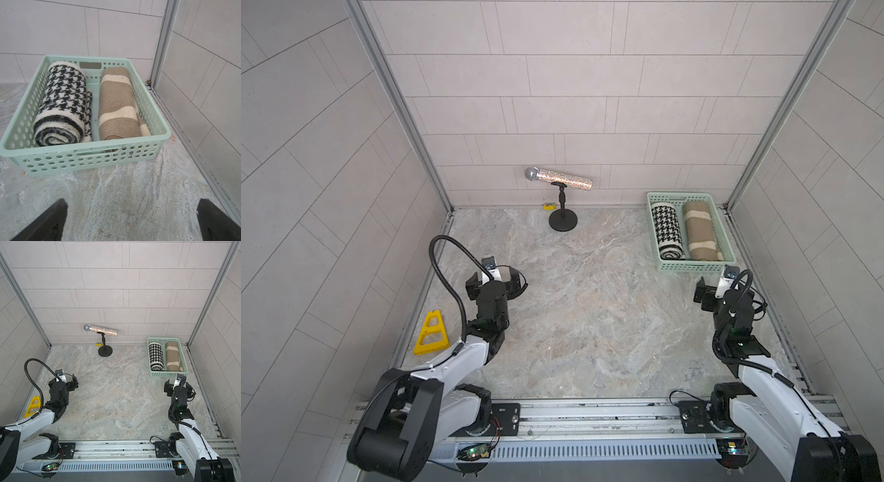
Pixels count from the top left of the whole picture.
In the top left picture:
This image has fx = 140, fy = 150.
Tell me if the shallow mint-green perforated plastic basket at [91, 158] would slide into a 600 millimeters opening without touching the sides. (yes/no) yes
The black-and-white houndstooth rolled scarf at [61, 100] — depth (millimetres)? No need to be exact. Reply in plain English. I'd say 271 millimeters.
